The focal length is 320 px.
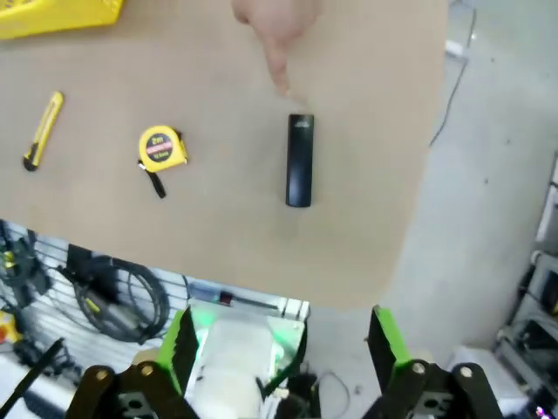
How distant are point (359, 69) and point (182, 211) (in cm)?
31.0

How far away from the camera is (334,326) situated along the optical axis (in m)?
1.565

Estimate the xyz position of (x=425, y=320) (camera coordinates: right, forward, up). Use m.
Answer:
(0.777, 1.498, -0.555)

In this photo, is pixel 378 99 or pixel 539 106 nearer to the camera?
pixel 378 99

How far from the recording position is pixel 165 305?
624 mm

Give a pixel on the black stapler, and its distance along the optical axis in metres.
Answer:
(298, 159), 0.370 metres

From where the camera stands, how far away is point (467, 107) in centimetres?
123.9

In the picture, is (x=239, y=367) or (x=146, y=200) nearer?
(x=146, y=200)

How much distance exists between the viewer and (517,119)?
1232 mm

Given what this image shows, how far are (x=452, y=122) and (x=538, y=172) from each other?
2.083 feet

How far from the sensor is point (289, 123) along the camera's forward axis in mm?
395

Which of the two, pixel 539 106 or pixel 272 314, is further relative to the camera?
pixel 539 106

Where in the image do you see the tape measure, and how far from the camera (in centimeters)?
[159, 151], 38.9 centimeters

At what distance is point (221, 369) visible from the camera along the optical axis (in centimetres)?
46.3

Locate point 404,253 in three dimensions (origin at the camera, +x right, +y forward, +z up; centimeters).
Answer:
(59.3, 141.3, -17.6)

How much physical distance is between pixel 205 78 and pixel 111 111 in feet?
0.490

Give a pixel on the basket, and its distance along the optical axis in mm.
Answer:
(61, 13), 261 mm

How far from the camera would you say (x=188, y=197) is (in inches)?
16.66

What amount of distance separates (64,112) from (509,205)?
1.805m

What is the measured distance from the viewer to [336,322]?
5.117 feet
